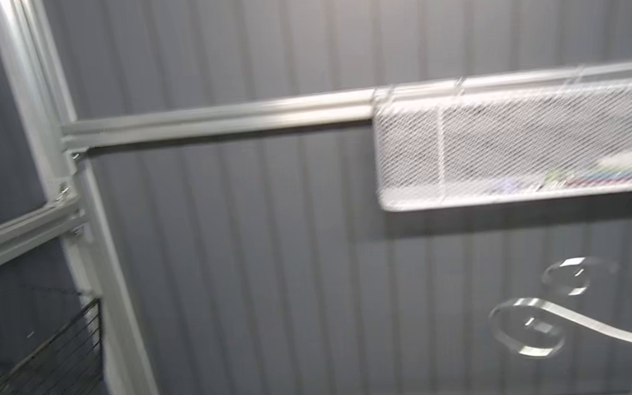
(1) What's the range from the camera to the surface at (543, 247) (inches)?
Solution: It's 23.6 in away.
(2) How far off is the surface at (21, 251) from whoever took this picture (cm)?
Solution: Looks like 51.5 cm.
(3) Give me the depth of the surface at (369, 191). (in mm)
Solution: 605 mm.
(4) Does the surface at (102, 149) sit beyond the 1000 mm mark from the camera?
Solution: No
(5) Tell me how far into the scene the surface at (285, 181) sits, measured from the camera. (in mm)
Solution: Depth: 612 mm.
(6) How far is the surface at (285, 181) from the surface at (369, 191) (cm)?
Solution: Looks like 12.0 cm.
